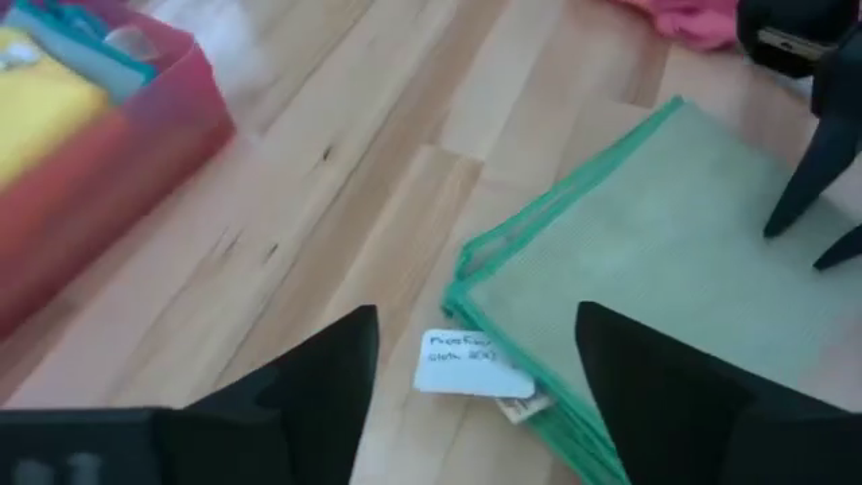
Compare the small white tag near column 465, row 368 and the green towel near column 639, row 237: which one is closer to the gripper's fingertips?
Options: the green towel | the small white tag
the small white tag
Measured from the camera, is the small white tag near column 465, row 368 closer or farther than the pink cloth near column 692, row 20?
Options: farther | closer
closer
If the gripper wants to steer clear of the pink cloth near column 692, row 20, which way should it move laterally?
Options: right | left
left
